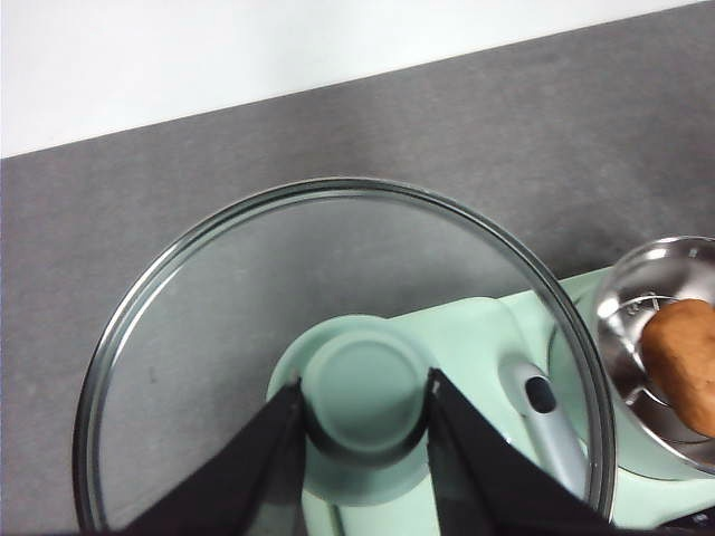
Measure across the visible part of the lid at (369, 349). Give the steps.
True size ≈ 15.2 cm
Edges: (93, 357), (591, 343)
Apparent size = sqrt((591 - 93)^2 + (357 - 343)^2) = 498 px
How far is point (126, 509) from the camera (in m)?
0.412
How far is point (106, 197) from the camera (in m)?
0.531
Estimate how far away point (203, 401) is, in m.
0.447
